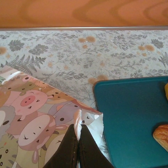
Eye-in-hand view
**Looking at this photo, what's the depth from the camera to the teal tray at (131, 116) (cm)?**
around 42.1 centimetres

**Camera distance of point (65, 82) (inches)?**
around 17.8 inches

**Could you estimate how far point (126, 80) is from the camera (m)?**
around 0.485 metres

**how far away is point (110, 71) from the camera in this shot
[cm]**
around 50.4 centimetres

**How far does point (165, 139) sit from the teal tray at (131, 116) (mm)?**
around 102 millimetres

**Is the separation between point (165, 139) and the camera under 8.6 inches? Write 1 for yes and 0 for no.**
0

